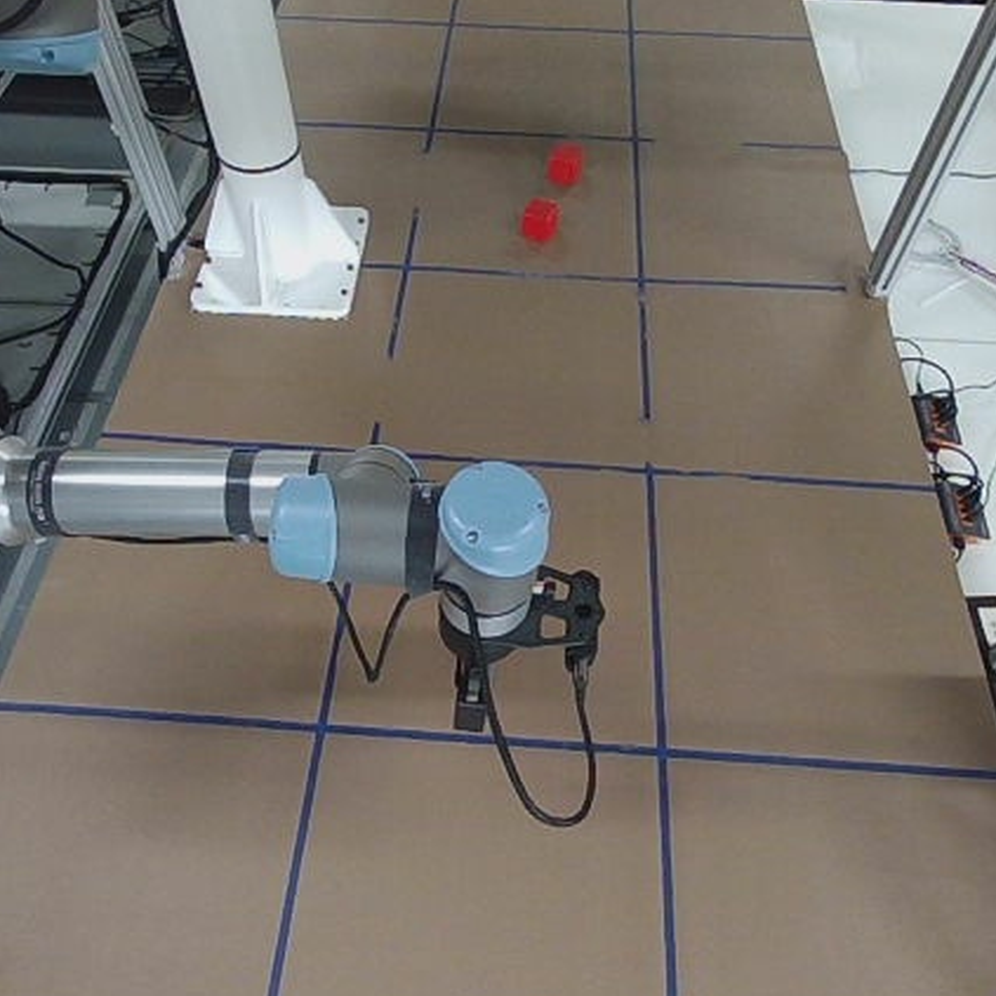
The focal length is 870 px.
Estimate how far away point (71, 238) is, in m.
2.621
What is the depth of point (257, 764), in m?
1.002
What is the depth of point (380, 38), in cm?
191.3
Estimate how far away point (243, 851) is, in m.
0.948
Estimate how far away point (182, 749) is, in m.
1.010
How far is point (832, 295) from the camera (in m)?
1.449
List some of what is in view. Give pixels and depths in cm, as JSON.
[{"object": "orange black connector box one", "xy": [935, 410], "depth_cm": 138.5}, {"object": "orange black connector box two", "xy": [959, 493], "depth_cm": 129.8}]
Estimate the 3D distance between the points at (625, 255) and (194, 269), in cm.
73.2
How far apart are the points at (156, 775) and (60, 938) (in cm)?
17.8
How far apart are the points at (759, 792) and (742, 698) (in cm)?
11.2
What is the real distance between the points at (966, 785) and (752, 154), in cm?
119.5
